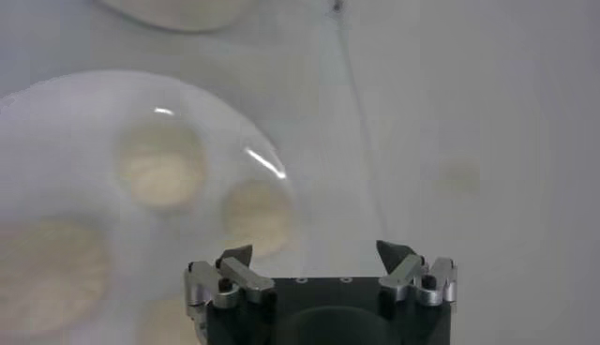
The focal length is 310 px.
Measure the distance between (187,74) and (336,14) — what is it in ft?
1.155

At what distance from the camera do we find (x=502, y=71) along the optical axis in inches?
15.62

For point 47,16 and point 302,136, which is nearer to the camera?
point 47,16

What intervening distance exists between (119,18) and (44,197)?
7.91 inches

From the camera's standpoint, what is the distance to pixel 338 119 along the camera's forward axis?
0.527m

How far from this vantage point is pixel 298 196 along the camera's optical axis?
43.1 cm

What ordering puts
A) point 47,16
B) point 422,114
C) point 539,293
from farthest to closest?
1. point 422,114
2. point 539,293
3. point 47,16

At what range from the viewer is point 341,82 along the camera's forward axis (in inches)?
21.91

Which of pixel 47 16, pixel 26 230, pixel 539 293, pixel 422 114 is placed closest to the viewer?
pixel 26 230

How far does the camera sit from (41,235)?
0.240 metres

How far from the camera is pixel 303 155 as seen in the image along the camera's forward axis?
45.6cm

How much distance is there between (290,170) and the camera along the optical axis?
1.417 ft

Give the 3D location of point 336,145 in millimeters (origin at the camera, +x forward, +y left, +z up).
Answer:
(507, -53, 49)

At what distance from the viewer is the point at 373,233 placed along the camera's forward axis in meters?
0.522

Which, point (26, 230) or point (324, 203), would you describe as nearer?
point (26, 230)

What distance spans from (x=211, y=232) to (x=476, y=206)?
349 millimetres

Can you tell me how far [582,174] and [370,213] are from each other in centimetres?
27.7

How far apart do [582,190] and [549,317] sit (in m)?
0.154

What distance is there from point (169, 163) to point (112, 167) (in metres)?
0.051

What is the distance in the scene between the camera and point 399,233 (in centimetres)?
51.6

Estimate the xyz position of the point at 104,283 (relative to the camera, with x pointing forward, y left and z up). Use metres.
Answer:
(0.262, 0.169, -0.091)

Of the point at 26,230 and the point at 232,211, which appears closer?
the point at 26,230

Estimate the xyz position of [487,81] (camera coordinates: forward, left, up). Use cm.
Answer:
(41.0, -24.4, 12.6)
